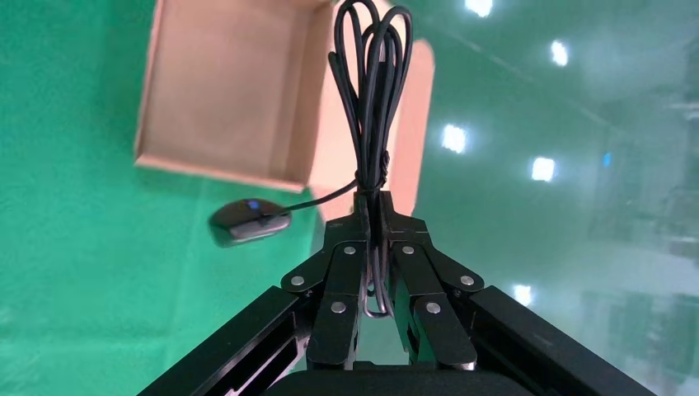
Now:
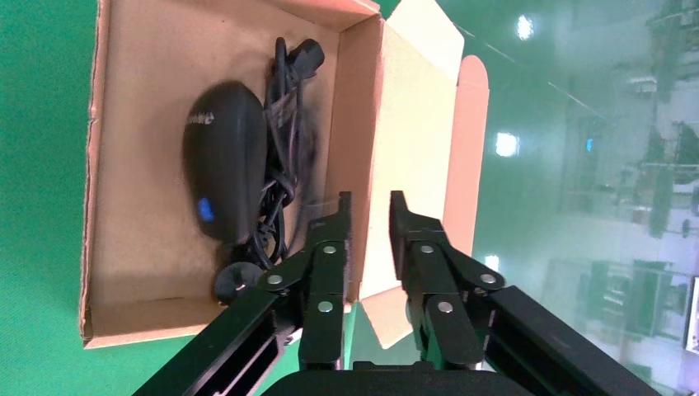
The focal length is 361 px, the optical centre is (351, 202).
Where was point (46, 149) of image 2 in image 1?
[122, 74]
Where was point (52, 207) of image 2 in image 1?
[122, 107]
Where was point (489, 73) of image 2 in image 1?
[436, 60]
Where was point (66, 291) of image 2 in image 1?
[125, 157]
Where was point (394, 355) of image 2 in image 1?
hidden
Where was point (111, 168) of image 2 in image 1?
[155, 89]
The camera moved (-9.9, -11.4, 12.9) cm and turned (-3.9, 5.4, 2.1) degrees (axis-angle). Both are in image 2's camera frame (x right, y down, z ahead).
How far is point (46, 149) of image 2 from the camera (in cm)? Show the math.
Match in image 1: (122, 74)
Lens distortion: small
Corrected for the turn = (122, 74) rotated by (3.9, -5.4, -2.1) degrees = (58, 45)
Parallax in y = 45 - 149 = -104 px
Pixels from centre = 45 - 202 = -157 px
Depth = (focal length * move down - pixels from centre * move ahead) / parallax = (361 * (-11.4) - (-157) * 12.9) / (-104) = (-4115.4 - (-2025.3)) / (-104) = -2090.1 / (-104) = 20.1 cm
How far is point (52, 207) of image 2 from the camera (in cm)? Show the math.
Match in image 1: (122, 107)
Lens distortion: small
Corrected for the turn = (122, 107) rotated by (3.9, -5.4, -2.1) degrees = (61, 82)
Parallax in y = 82 - 207 = -125 px
Pixels from centre = 82 - 202 = -120 px
Depth = (focal length * move down - pixels from centre * move ahead) / parallax = (361 * (-11.4) - (-120) * 12.9) / (-125) = (-4115.4 - (-1548)) / (-125) = -2567.4 / (-125) = 20.5 cm
